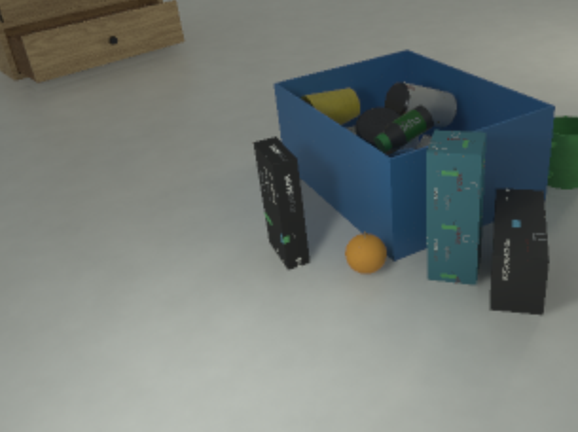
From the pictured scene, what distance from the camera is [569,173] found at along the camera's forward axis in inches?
39.76

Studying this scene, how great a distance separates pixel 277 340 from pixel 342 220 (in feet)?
0.956

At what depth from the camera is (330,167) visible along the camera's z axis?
102.2 cm

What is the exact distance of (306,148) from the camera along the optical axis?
109.8cm

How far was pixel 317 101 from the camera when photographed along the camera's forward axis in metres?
1.098

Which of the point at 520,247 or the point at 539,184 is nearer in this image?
the point at 520,247

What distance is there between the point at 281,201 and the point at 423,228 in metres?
0.219

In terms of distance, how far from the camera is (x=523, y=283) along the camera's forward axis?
0.759 meters

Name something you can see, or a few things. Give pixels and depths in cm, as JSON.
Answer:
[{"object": "box", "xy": [455, 205], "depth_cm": 78.7}, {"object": "mug", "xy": [571, 152], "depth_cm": 99.0}, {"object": "bottle", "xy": [404, 129], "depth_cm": 97.6}]

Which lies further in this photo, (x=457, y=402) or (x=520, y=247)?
(x=520, y=247)

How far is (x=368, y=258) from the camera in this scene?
0.862 meters

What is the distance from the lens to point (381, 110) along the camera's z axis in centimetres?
104.9

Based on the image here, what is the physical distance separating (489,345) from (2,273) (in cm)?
75.4

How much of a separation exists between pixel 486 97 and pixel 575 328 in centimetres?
46.0

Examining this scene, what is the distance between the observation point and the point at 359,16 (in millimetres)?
2192

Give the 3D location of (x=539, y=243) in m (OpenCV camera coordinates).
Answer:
(0.316, 0.035, 0.761)

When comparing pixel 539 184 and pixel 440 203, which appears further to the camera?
pixel 539 184

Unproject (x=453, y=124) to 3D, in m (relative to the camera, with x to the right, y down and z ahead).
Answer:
(0.318, -0.177, 1.163)
